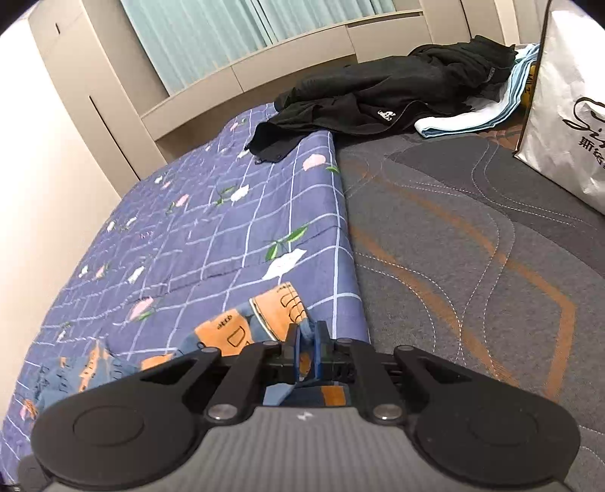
Question: What's the as-the-crow-flies distance from the spot at pixel 303,311 to the spot at pixel 134,99 in m? Digits only.
Answer: 1.96

Question: At what distance from the camera does the spot at pixel 419,67 appear in m? Digits only.
Answer: 0.50

Question: How far does the spot at pixel 303,311 lie from the point of view of this shot in m? Digits only.
Answer: 0.21

Question: what depth is the spot at pixel 349,144 at
Measure in m. Digits only.
Answer: 0.58

Question: Taking 0.092 meters as the threshold, is the spot at pixel 386,425 beyond it from the camera?
Answer: no

